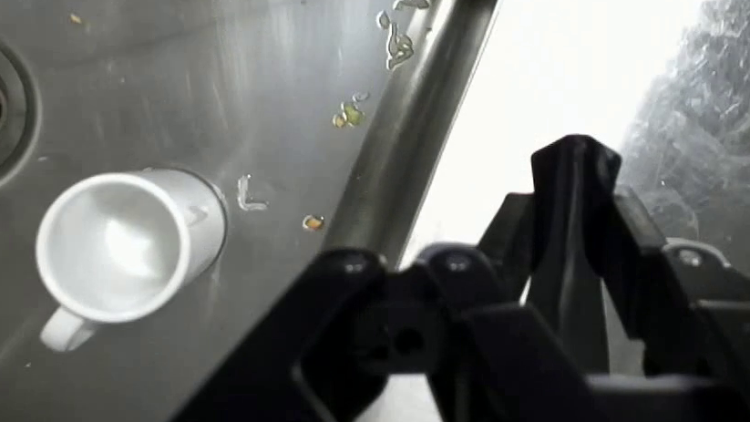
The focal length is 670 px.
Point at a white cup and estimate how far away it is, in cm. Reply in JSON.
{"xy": [129, 235], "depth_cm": 42.2}
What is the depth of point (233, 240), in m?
0.488
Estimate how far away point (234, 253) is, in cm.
48.8
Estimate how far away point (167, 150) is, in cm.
48.2
